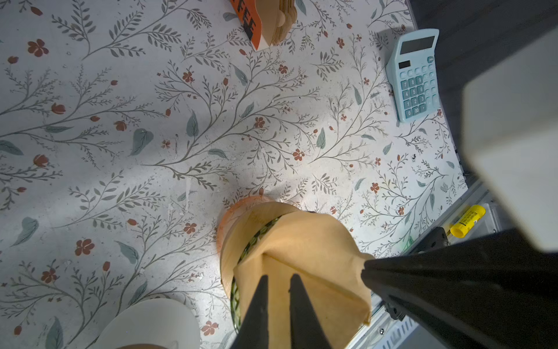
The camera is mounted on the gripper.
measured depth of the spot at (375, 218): 359 mm
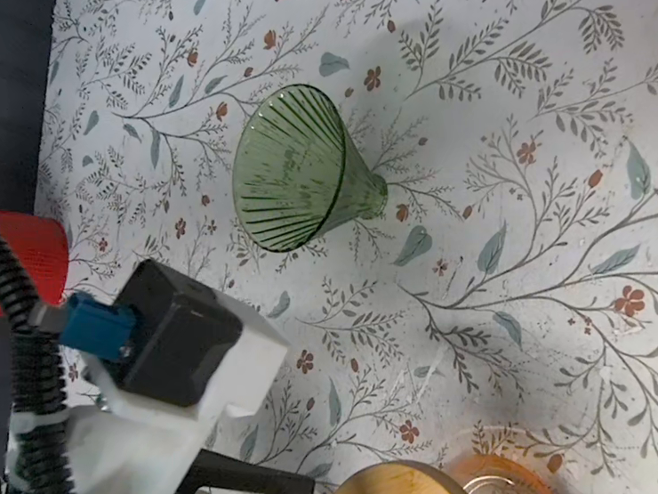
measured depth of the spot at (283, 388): 471 mm
